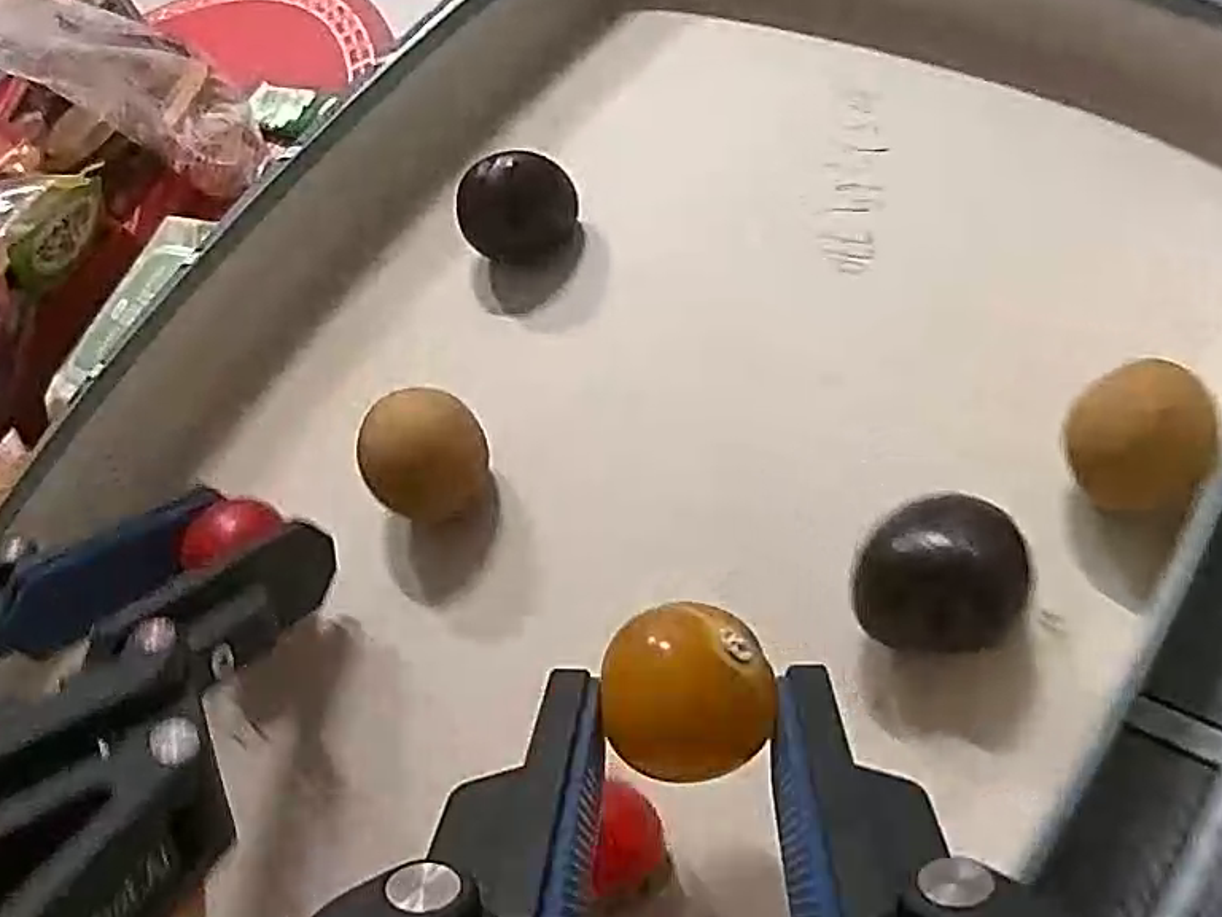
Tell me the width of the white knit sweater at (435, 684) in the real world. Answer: I can't see the white knit sweater here.
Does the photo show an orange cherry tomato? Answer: yes
